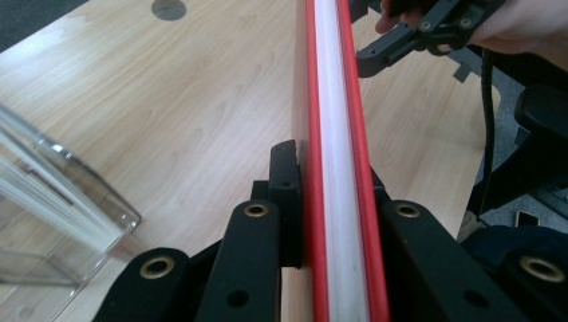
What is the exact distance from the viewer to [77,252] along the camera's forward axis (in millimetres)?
285

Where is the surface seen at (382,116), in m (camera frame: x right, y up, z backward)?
(0.147, 0.067, -0.433)

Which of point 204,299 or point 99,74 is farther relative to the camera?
point 99,74

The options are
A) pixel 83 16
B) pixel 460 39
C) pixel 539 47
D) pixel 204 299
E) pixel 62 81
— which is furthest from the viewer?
pixel 83 16

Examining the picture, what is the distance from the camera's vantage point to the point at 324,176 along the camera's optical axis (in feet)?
0.247

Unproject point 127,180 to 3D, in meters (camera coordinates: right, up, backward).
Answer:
(-0.174, -0.022, -0.323)

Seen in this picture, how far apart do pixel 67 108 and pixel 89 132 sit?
4.2cm

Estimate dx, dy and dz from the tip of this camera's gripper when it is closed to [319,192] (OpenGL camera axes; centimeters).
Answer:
(-0.1, -0.6, 3.9)

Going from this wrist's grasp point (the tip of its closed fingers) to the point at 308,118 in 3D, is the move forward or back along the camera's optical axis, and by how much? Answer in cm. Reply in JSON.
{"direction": "back", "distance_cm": 2.6}

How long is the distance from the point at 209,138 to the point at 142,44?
17.1 centimetres

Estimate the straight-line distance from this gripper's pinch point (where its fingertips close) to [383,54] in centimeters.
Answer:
11.3

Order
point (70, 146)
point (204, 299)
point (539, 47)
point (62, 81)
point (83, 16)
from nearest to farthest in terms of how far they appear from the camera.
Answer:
point (204, 299) → point (539, 47) → point (70, 146) → point (62, 81) → point (83, 16)

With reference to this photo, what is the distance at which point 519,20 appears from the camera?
8.67 inches

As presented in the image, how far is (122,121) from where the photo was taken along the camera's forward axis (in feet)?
1.147

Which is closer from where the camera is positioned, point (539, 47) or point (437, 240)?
point (437, 240)

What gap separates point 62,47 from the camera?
0.373 meters

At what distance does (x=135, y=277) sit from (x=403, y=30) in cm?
19.3

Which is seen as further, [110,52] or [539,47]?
[110,52]

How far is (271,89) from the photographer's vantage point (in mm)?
412

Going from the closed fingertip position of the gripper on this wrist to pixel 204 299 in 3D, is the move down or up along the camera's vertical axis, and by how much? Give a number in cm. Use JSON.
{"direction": "down", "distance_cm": 2.2}

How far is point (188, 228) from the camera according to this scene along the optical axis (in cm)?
31.6

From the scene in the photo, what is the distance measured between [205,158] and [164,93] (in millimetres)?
107

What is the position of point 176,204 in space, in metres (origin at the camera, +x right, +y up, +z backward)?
(-0.120, -0.048, -0.324)

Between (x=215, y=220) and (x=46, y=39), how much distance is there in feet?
1.064

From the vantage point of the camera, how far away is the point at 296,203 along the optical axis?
8.3 centimetres

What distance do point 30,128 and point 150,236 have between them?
0.153 m

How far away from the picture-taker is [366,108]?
0.433 metres
